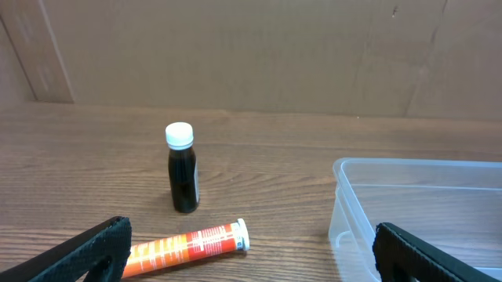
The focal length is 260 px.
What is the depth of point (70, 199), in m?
0.337
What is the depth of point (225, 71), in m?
0.574
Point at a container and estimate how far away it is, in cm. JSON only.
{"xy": [436, 197], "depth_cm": 29.4}
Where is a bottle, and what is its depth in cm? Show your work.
Pixel: (182, 164)
Edge pixels: (169, 168), (196, 166)
Size in pixels = sqrt((196 - 169)^2 + (168 - 166)^2) = 27 px
Physical size: about 3.1 cm
Depth = focal length * physical size / size in pixels = 260 * 3.1 / 27 = 29.9 cm
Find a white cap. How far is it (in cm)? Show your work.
Pixel: (178, 129)
Edge pixels: (179, 122), (179, 150)
Size in pixels = 150 - 122 = 28 px
Physical size: about 3.3 cm
Depth = focal length * physical size / size in pixels = 260 * 3.3 / 28 = 30.6 cm
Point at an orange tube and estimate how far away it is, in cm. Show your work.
Pixel: (168, 251)
Edge pixels: (180, 235), (186, 261)
Size in pixels = sqrt((186 - 180)^2 + (261 - 235)^2) = 27 px
Physical size: about 2.6 cm
Depth = focal length * physical size / size in pixels = 260 * 2.6 / 27 = 25.0 cm
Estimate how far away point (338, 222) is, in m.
0.263
